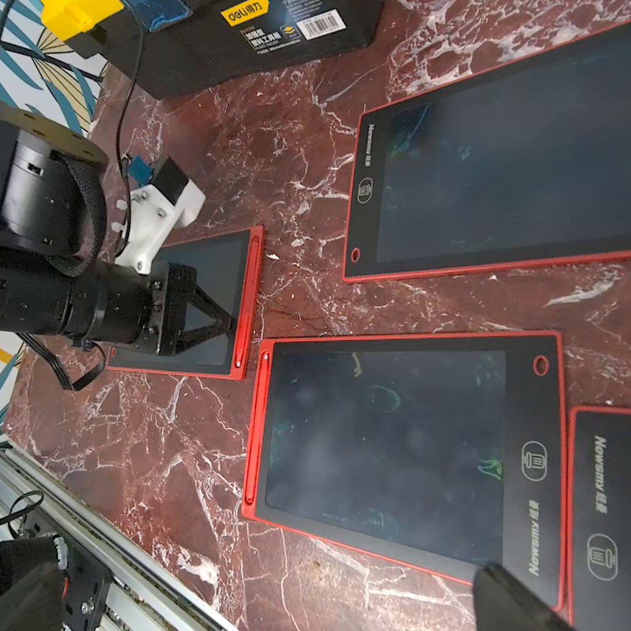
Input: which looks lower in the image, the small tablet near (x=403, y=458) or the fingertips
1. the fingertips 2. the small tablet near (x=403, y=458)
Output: 1
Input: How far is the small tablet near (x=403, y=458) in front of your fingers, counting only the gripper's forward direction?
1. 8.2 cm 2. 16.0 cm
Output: 2
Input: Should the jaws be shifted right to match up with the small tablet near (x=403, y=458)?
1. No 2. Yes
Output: 2
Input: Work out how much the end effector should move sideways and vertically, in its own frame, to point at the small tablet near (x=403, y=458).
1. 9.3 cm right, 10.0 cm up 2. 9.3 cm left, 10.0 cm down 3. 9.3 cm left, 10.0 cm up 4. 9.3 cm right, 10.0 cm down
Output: 4
